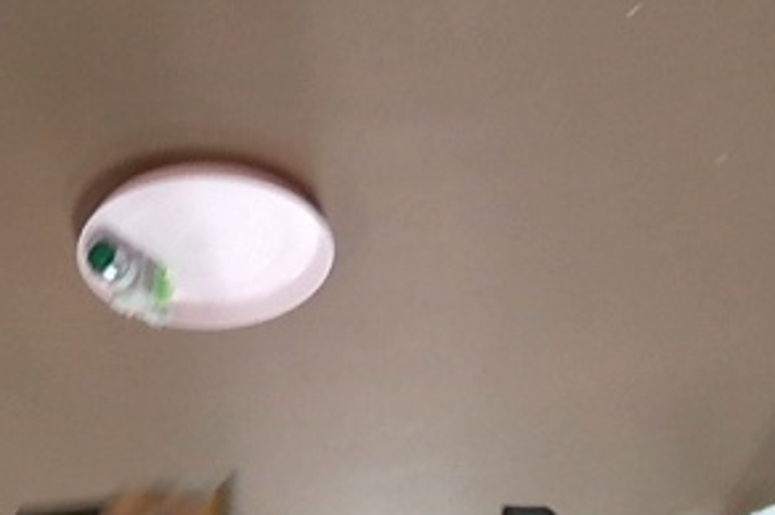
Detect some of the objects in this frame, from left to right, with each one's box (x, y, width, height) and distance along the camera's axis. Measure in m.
pink plate: [77, 165, 257, 164]; 0.732 m
small clear plastic bottle: [85, 234, 90, 93]; 0.749 m

